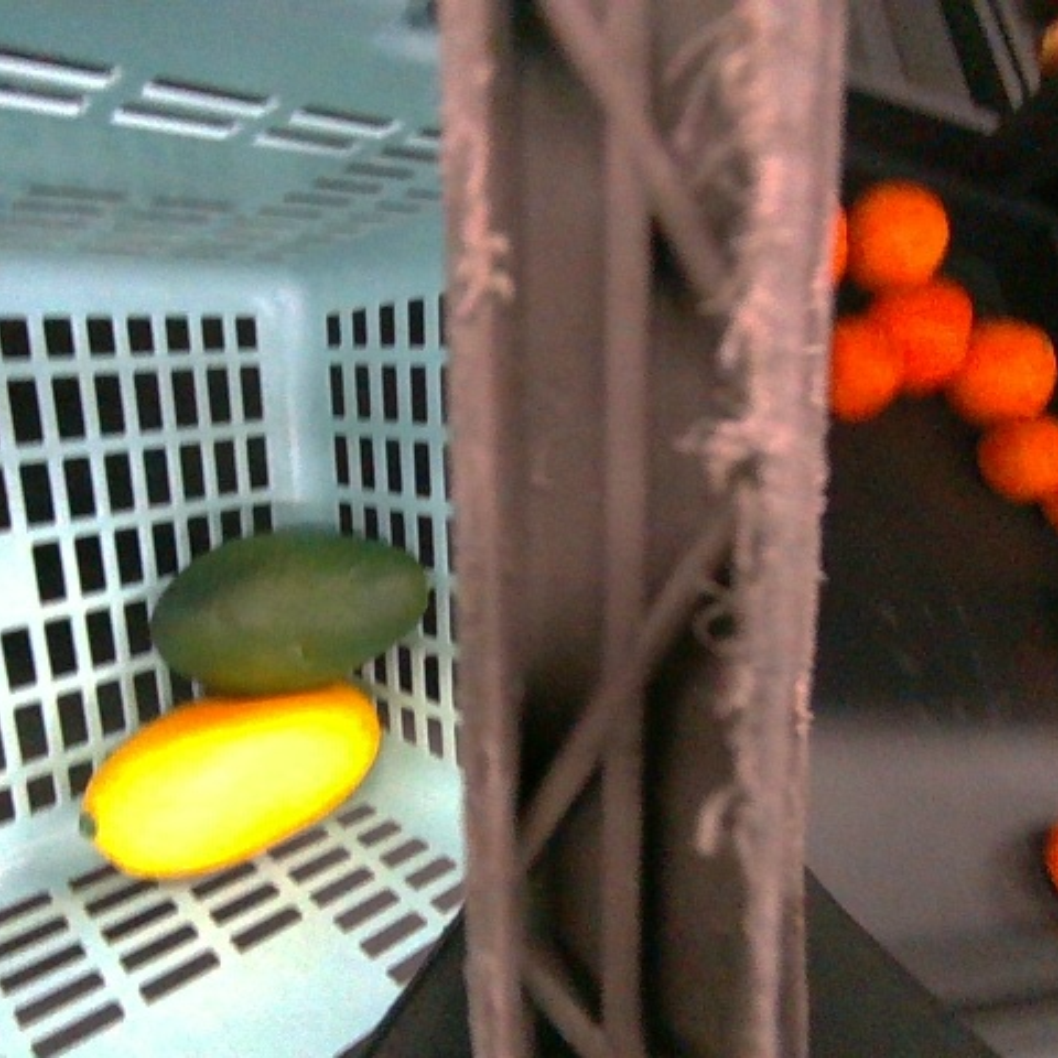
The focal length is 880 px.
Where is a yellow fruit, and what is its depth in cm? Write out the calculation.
Pixel: (223, 776)
Opposite edges: (94, 842), (370, 704)
Size in the image = sqrt((370 - 94)^2 + (842 - 704)^2) = 309 px
Actual size: about 9.7 cm
Depth = focal length * actual size / size in the image = 880 * 9.7 / 309 = 27.6 cm
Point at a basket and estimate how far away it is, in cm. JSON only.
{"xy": [120, 314], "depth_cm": 30.3}
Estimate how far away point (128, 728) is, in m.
0.315
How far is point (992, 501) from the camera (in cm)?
79.9
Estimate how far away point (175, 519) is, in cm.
32.4
